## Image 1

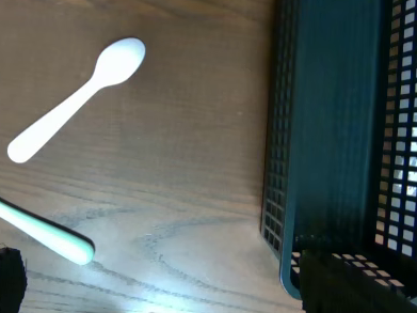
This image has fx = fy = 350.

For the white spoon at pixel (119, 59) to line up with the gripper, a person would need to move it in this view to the right.
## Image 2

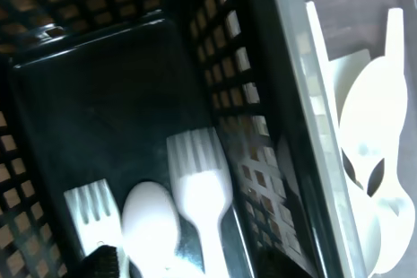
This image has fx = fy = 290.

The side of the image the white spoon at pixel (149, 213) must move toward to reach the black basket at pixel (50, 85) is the left.
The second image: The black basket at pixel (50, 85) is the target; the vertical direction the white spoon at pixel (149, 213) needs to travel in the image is up.
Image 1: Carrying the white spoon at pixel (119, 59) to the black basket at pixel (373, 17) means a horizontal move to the right in the frame.
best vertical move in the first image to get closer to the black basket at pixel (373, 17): up
